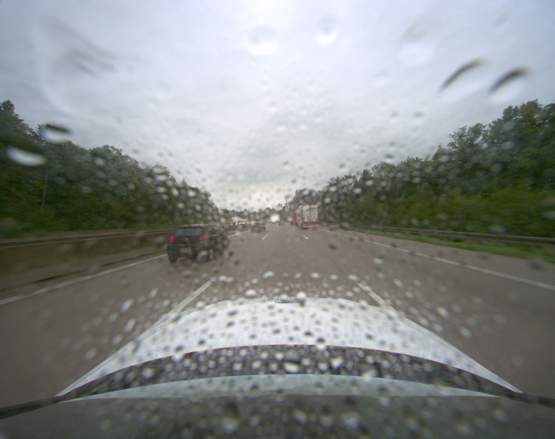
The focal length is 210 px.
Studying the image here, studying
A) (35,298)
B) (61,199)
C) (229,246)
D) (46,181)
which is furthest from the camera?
(61,199)

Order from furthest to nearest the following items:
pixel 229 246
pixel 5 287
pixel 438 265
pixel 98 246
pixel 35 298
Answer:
pixel 229 246, pixel 98 246, pixel 438 265, pixel 5 287, pixel 35 298

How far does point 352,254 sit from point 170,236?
6953 mm

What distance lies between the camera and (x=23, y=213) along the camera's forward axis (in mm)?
39765

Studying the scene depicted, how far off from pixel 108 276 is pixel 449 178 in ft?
245

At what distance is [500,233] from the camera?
1171cm

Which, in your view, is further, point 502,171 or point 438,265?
point 502,171

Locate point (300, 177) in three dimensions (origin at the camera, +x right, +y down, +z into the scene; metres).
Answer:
(2.88, -6.07, 31.20)

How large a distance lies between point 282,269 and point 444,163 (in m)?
73.1

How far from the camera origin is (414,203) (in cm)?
2364

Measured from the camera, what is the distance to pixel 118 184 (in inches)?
2651

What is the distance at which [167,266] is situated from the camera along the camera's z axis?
241 inches

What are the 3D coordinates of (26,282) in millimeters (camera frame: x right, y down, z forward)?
(-6438, 1592, 5245)

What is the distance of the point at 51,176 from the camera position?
5607 centimetres

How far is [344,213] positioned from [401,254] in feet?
117

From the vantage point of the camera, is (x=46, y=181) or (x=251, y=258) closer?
(x=251, y=258)

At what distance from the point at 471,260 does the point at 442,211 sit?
12949 mm

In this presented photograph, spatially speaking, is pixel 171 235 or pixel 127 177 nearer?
pixel 171 235

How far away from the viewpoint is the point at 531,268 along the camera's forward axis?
6.03 m

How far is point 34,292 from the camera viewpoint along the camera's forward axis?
4.69m

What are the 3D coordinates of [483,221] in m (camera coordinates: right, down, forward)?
(12.87, 0.18, 13.22)

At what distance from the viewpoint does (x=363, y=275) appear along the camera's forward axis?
5624 mm

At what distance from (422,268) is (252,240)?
1225cm
